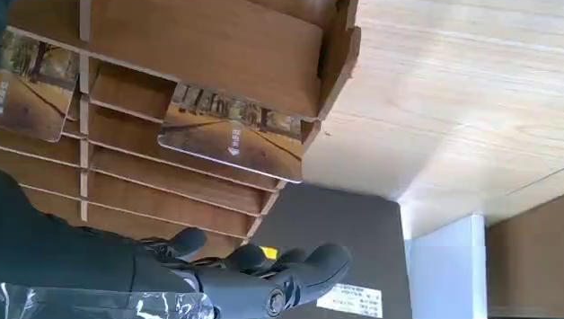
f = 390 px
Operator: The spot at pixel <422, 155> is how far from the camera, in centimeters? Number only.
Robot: 37.9
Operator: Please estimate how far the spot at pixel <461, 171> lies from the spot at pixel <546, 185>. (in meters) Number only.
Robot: 0.086
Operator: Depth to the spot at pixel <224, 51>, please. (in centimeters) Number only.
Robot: 16.6
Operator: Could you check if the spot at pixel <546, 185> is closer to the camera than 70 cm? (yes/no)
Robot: yes
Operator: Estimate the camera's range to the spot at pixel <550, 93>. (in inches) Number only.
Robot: 10.5
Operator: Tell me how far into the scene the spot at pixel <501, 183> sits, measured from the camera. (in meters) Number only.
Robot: 0.413
